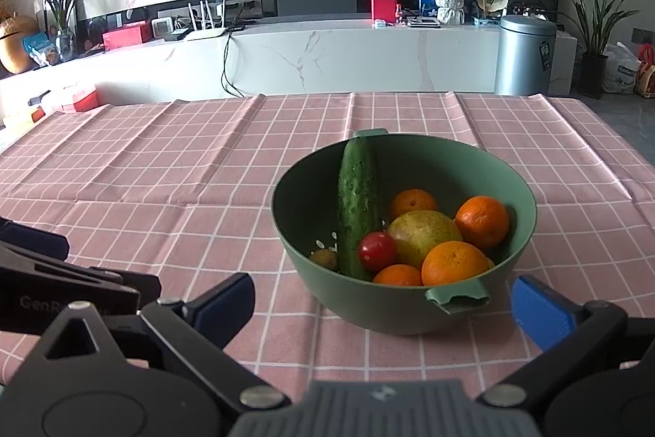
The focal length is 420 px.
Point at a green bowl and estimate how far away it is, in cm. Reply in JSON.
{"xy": [453, 172], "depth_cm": 37.5}
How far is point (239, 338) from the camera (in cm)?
27.7
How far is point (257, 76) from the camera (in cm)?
180.5
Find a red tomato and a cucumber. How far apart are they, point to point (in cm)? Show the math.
Red tomato: pixel (377, 251), depth ≈ 28.0 cm
Cucumber: pixel (358, 177), depth ≈ 33.3 cm
Gap across the image ≈ 5.3 cm
Depth gap = 33.3 - 28.0 = 5.3 cm
Straight-line distance = sqrt(gap across the image^2 + depth gap^2) = sqrt(5.3^2 + 5.3^2) = 7.5 cm
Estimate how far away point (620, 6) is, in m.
1.906
